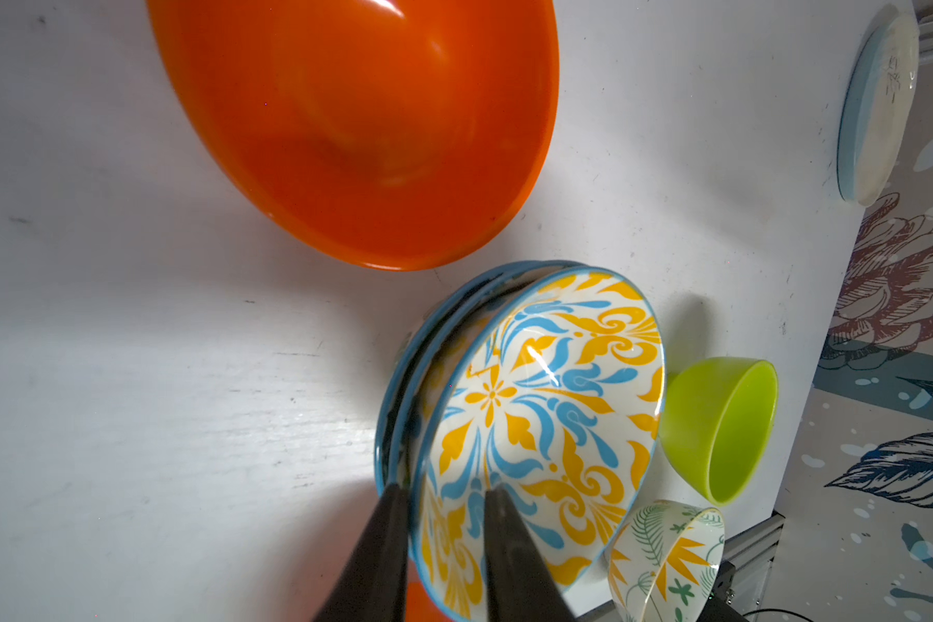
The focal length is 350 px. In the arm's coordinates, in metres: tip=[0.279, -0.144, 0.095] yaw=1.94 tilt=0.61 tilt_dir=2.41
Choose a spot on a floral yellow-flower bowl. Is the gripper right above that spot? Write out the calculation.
Floral yellow-flower bowl: pixel (665, 553)
Where the gripper would land: (358, 386)
Gap right in the picture ≈ 0.200 m
Gap up in the picture ≈ -0.149 m
Picture right, in the arm's axes = (cos(yaw), sin(yaw)) = (cos(1.94), sin(1.94)) = (-0.361, 0.933)
Picture up, in the arm's axes = (-sin(yaw), cos(yaw)) = (-0.933, -0.361)
Move = gap right × picture right + gap up × picture up = 0.200 × (-0.361, 0.933) + (-0.149) × (-0.933, -0.361) = (0.067, 0.240) m
Target = tip + move = (0.279, -0.144) + (0.067, 0.240) = (0.346, 0.096) m
Length of the move = √(0.067² + 0.240²) = 0.249 m
Lined up (within 0.02 m)? 0.249 ≥ 0.02, so no
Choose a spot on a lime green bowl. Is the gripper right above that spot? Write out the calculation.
Lime green bowl: pixel (717, 422)
Where the gripper would land: (358, 386)
Gap right in the picture ≈ 0.227 m
Gap up in the picture ≈ -0.056 m
Picture right, in the arm's axes = (cos(yaw), sin(yaw)) = (cos(1.94), sin(1.94)) = (-0.361, 0.933)
Picture up, in the arm's axes = (-sin(yaw), cos(yaw)) = (-0.933, -0.361)
Move = gap right × picture right + gap up × picture up = 0.227 × (-0.361, 0.933) + (-0.056) × (-0.933, -0.361) = (-0.030, 0.232) m
Target = tip + move = (0.279, -0.144) + (-0.030, 0.232) = (0.249, 0.088) m
Length of the move = √((-0.030)² + 0.232²) = 0.234 m
Lined up (within 0.02 m)? 0.234 ≥ 0.02, so no
